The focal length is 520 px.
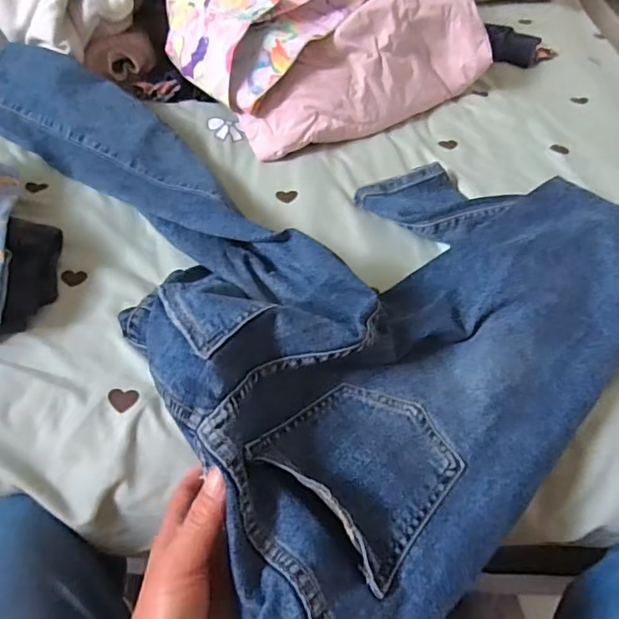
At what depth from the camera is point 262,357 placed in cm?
39.5

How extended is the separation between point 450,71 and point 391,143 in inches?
6.62

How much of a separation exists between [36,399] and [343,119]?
1.619 ft

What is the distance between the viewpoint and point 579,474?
43.9 cm

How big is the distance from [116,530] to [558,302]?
430 millimetres

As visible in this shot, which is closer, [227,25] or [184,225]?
[184,225]

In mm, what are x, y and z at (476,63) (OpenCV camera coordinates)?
(247, -364, 760)

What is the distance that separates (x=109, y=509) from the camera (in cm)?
42.7

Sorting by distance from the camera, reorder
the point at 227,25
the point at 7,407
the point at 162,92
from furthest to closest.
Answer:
the point at 162,92, the point at 227,25, the point at 7,407

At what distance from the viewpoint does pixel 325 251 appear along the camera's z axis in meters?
0.459

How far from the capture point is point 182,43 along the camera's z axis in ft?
2.244

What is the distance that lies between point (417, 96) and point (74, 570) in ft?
2.272

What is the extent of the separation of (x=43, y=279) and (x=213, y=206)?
7.34 inches

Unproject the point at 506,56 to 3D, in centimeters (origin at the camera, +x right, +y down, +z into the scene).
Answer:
(34.0, -43.9, 88.9)

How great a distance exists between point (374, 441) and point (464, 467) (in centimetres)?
6.7

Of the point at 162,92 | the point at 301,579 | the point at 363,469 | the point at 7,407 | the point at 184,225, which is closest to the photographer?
the point at 301,579

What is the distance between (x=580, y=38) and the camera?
38.59 inches

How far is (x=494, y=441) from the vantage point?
0.406 meters

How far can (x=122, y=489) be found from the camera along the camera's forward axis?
0.423 meters

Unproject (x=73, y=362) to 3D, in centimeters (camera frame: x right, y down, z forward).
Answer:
(-20.9, 4.6, 46.1)

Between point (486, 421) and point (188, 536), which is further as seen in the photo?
point (486, 421)

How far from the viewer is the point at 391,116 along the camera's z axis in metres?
0.726

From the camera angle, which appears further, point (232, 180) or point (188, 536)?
point (232, 180)
